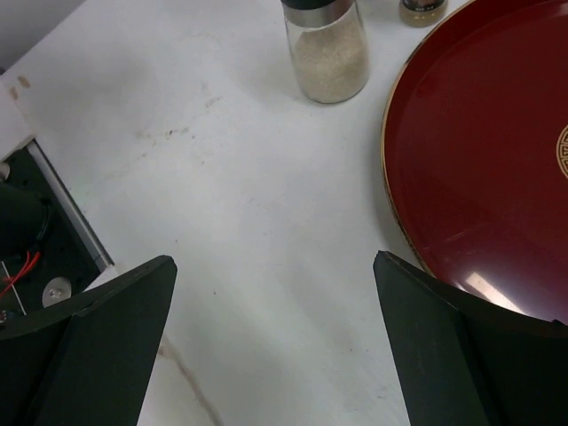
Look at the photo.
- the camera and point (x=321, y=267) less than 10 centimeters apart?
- No
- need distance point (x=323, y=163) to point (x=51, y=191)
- ~27.4 centimeters
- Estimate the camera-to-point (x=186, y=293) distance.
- Estimated at 27.5 centimeters.
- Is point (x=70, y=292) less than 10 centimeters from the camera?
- No
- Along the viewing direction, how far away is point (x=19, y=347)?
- I'd estimate 6.3 centimeters.
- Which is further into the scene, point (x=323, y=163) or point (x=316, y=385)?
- Point (x=323, y=163) is the farther one.
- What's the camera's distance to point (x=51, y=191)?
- Its depth is about 34.7 centimeters.
